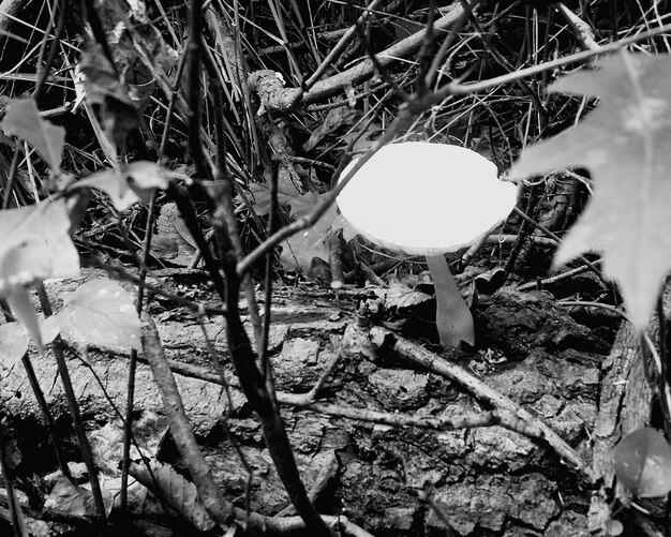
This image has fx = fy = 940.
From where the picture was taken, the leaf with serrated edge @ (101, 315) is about forty-one centimetres away.
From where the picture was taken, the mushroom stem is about fifty-five centimetres away.
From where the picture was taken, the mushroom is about fifty-three centimetres away.
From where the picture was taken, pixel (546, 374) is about fifty-two centimetres away.
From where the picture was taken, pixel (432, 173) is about fifty-six centimetres away.
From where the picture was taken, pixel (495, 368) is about fifty-three centimetres away.
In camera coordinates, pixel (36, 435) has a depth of fifty-two centimetres.
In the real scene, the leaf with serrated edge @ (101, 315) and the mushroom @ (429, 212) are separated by twenty centimetres, point to point.
